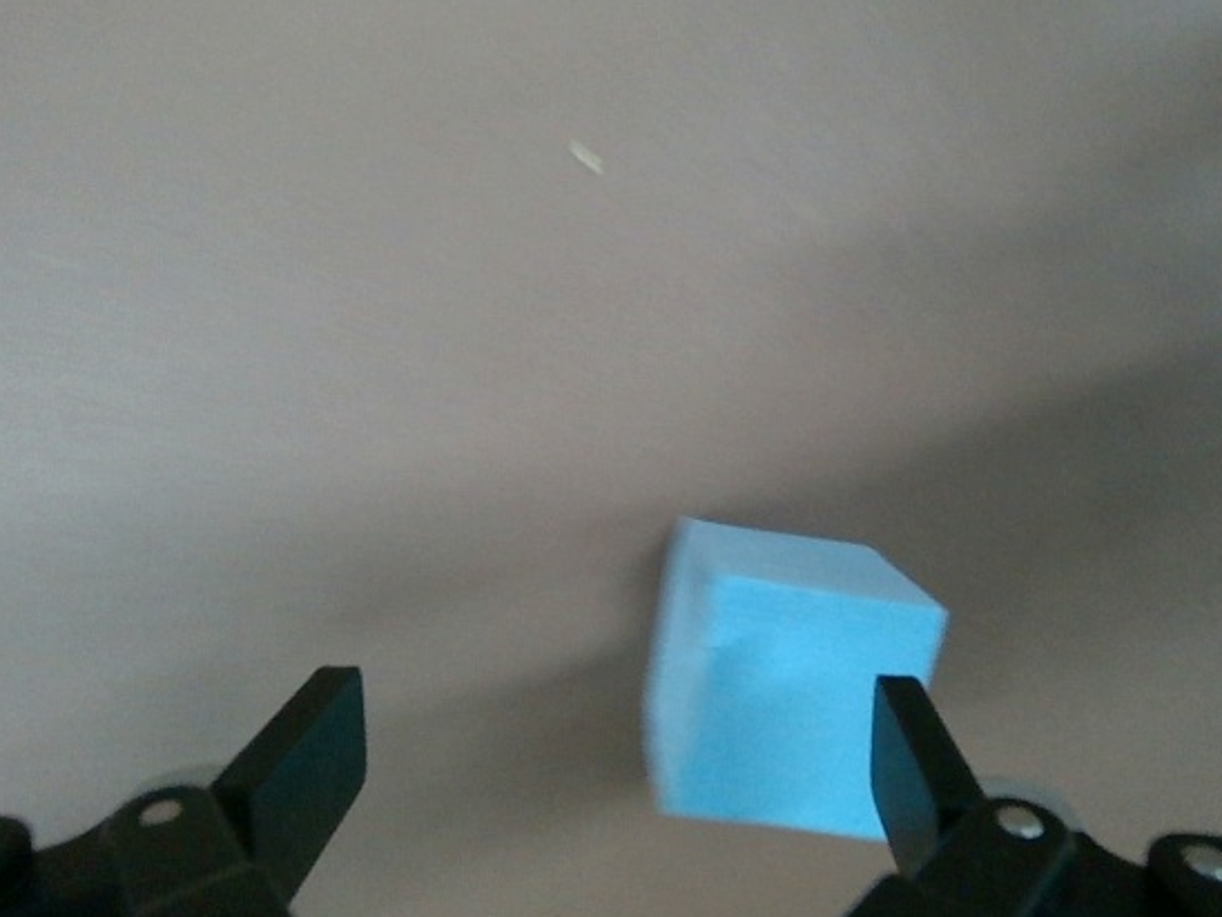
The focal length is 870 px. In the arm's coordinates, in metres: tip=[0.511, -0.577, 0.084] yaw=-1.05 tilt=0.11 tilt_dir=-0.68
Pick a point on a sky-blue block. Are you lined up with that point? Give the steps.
Sky-blue block: pixel (779, 623)
Spot straight below the gripper: (607, 596)
Error right in the picture ≈ 0.038 m
Error up in the picture ≈ 0.009 m, after correcting for the viewing angle (in raw pixels, the point is below the landing spot)
Picture right, in the arm's axes = (cos(yaw), sin(yaw)) = (cos(-1.05), sin(-1.05)) = (0.498, -0.867)
Picture up, in the arm's axes = (-sin(yaw), cos(yaw)) = (0.867, 0.498)
Move = error right × picture right + error up × picture up = 0.038 × (0.498, -0.867) + 0.009 × (0.867, 0.498) = (0.027, -0.028) m
New position = tip + move = (0.511, -0.577) + (0.027, -0.028) = (0.538, -0.605) m
Length of the move = √(0.027² + (-0.028)²) = 0.039 m
Lined up (within 0.02 m)? 0.039 ≥ 0.02, so no
